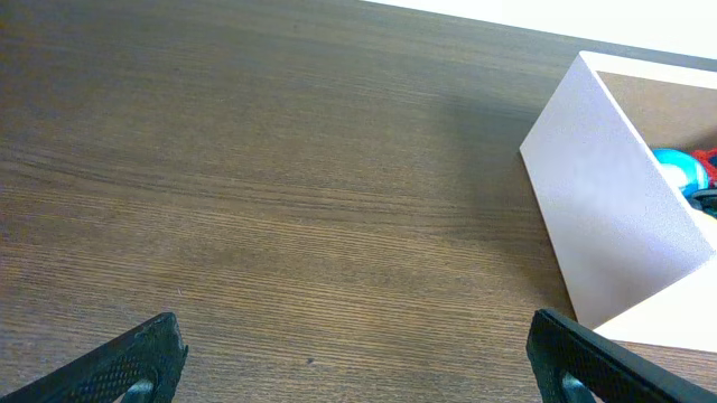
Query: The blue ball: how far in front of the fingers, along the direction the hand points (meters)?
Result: Around 0.186m.
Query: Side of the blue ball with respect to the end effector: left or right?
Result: Right.
